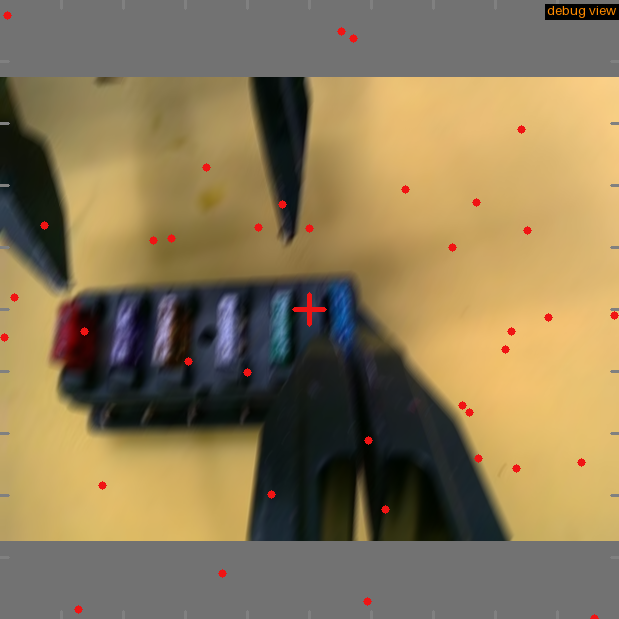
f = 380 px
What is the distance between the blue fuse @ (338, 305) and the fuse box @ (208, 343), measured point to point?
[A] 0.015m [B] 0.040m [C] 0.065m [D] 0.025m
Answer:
B
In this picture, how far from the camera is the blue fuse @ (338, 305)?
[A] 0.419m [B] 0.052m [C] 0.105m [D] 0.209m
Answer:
C
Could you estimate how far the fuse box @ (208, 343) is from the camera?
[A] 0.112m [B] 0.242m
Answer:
A
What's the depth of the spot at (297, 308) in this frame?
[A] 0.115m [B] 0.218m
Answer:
A
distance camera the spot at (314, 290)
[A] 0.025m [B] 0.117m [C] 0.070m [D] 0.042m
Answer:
B
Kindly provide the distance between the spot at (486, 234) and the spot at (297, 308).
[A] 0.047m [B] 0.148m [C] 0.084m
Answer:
C
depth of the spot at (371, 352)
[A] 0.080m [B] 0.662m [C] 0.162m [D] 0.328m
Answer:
A
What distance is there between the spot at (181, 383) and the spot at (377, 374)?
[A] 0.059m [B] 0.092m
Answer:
A
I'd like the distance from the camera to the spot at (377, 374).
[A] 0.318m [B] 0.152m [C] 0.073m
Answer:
C
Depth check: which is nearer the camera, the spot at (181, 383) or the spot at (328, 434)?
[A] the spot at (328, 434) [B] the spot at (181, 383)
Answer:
A
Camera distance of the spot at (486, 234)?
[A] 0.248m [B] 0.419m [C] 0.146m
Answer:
C
